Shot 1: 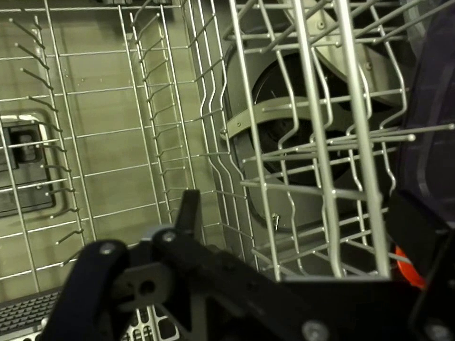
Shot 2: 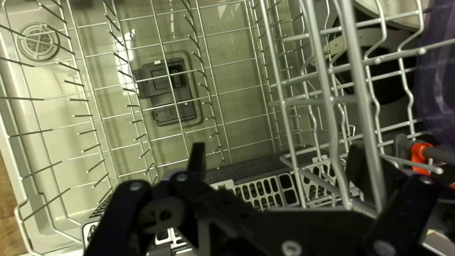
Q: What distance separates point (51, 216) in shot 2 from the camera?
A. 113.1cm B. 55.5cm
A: B. 55.5cm
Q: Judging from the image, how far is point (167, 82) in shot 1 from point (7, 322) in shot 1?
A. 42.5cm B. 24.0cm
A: A. 42.5cm
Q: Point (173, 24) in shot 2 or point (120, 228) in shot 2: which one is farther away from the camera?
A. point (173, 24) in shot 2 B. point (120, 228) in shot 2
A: A. point (173, 24) in shot 2
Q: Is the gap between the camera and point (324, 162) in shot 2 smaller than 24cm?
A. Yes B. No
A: B. No
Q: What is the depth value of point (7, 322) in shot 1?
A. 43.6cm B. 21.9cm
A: A. 43.6cm
